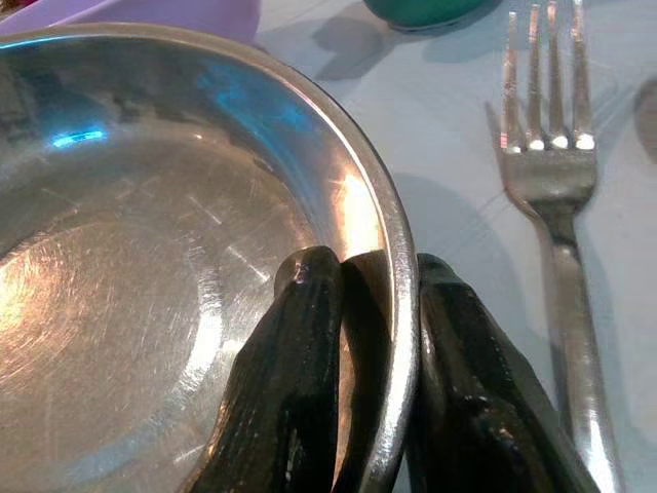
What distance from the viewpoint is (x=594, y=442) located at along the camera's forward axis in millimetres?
81

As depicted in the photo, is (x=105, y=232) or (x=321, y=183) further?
(x=105, y=232)

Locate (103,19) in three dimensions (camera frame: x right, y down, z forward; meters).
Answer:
(-0.074, -0.072, 0.135)

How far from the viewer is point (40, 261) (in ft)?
0.451

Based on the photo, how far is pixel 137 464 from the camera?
10.1 centimetres

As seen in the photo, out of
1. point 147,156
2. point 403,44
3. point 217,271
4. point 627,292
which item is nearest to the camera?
point 627,292

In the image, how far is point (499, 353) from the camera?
64 millimetres

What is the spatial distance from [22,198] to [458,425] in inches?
6.34

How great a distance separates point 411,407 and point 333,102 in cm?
7.0

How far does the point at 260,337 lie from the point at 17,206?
129mm

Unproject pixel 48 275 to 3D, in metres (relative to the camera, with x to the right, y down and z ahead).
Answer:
(-0.090, 0.011, 0.134)

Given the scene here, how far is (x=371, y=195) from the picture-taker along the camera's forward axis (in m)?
0.088

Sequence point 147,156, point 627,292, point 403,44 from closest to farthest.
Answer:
point 627,292 → point 147,156 → point 403,44

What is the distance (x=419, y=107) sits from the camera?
15.2cm

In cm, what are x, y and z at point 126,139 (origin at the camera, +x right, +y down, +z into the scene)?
(-7.2, -3.6, 14.7)

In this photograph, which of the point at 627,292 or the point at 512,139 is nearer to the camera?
the point at 627,292

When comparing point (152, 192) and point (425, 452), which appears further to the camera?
point (152, 192)

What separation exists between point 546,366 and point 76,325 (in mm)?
126

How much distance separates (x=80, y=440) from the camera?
10.7 centimetres

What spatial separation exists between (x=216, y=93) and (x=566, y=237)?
0.349 feet

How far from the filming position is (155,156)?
0.145m

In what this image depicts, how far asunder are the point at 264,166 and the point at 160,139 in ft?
0.138

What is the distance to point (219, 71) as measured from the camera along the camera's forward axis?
0.119 metres
